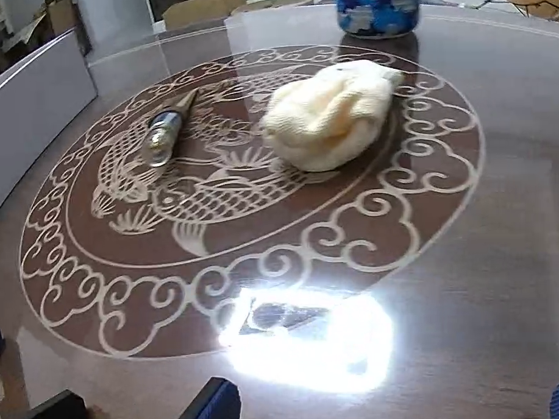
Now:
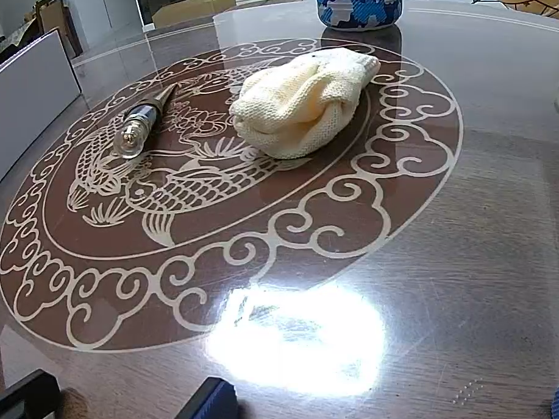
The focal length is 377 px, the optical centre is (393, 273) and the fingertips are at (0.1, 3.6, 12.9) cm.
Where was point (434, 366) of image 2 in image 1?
[461, 375]
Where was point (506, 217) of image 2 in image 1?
[522, 231]
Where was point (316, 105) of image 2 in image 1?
[345, 121]
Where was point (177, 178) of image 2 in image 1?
[205, 188]
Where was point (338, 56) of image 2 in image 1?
[364, 70]
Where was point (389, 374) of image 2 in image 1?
[420, 382]
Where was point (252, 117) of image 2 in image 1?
[283, 131]
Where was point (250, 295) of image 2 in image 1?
[287, 307]
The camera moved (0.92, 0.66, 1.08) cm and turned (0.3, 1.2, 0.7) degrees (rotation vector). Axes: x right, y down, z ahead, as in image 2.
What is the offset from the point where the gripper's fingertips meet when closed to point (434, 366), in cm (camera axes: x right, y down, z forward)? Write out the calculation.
In image 1: (461, 375)
Lens distortion: too large to triangulate
Estimated depth ≈ 12.7 cm
Right of the camera = (x - centre x) · depth / focal length = (434 - 393) · 12.7 / 377 = 1.4 cm
Down from the camera = (y - centre y) · depth / focal length = (366 - 273) · 12.7 / 377 = 3.1 cm
Offset = (right, down, depth) - fingertips = (1.4, 3.1, 12.7) - (0.1, 3.6, 12.9) = (1.3, -0.5, -0.2) cm
Between the fingers? yes
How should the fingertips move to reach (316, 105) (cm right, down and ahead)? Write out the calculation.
In image 1: (345, 121)
Lens distortion: too large to triangulate
Estimated depth ≈ 18.0 cm
Right of the camera ≈ -4.1 cm
Down from the camera ≈ -8.8 cm
Offset = (right, down, depth) - fingertips = (-4.1, -8.8, 18.0) - (0.1, 3.6, 12.9) = (-4.2, -12.4, 5.1) cm
Between the fingers? no
